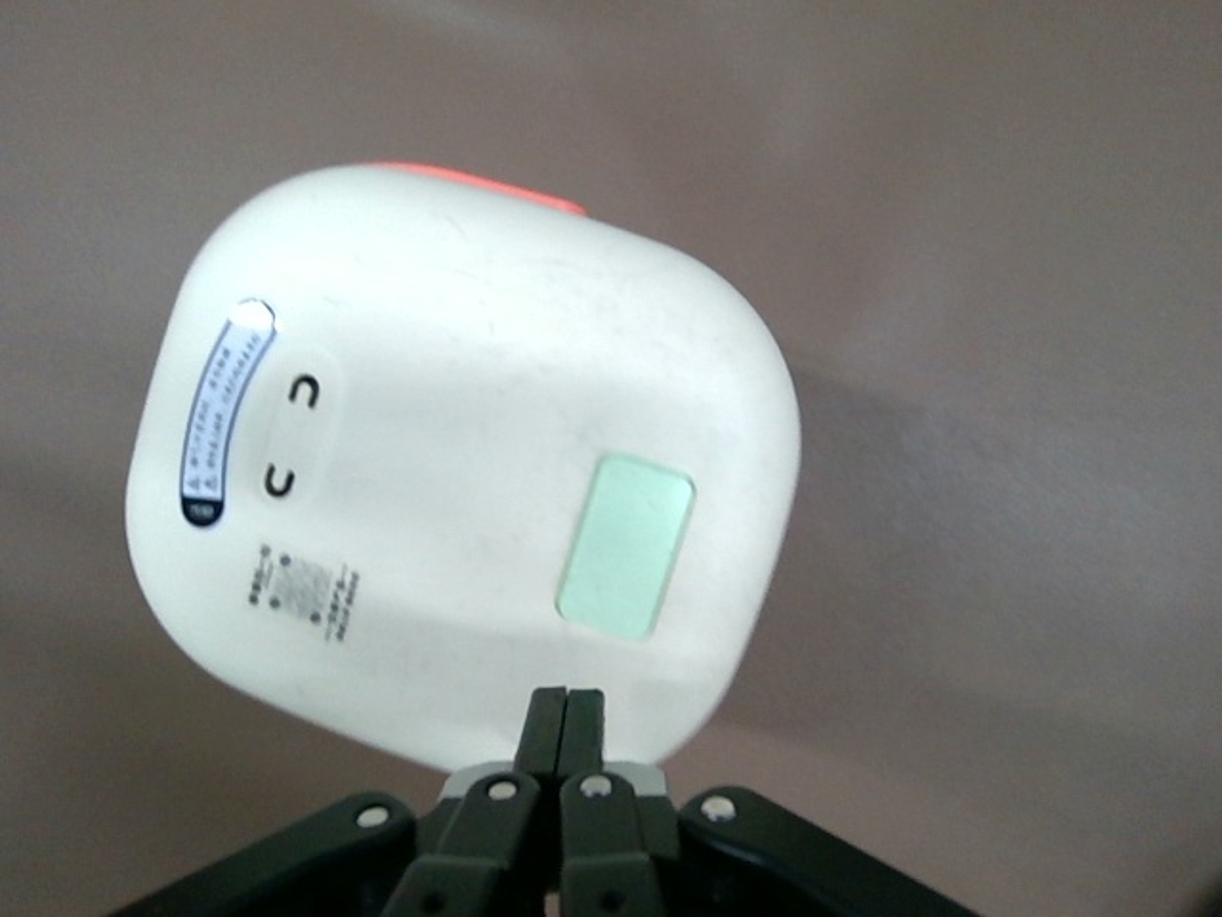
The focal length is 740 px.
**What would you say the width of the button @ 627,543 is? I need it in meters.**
Approx. 0.027 m.

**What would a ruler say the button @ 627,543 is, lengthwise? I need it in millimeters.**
Approx. 48 mm.

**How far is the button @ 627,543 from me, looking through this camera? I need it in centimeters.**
Approx. 19.6 cm.

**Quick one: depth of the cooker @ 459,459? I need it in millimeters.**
Approx. 198 mm.

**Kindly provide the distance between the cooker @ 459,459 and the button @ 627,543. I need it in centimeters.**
Approx. 5.0 cm.

